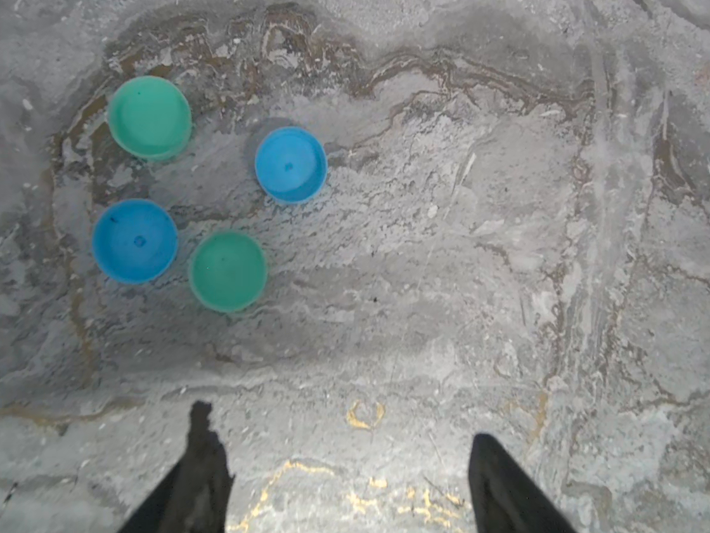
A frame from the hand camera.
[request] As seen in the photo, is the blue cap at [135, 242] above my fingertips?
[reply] Yes.
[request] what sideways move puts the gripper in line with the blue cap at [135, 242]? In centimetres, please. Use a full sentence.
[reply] Lining my fingers up with the blue cap at [135, 242] takes a sideways move of 7.2 centimetres left.
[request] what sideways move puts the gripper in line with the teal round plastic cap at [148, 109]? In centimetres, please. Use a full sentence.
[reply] Lining my fingers up with the teal round plastic cap at [148, 109] takes a sideways move of 7.0 centimetres left.
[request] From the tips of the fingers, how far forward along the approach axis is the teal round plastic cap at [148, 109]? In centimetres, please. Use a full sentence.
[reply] The fingertips would come level with the teal round plastic cap at [148, 109] after a forward move of 8.7 centimetres.
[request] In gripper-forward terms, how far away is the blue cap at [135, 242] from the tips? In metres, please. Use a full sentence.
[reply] Measured along the approach axis, the fingertips are short of the blue cap at [135, 242] by 0.063 metres.
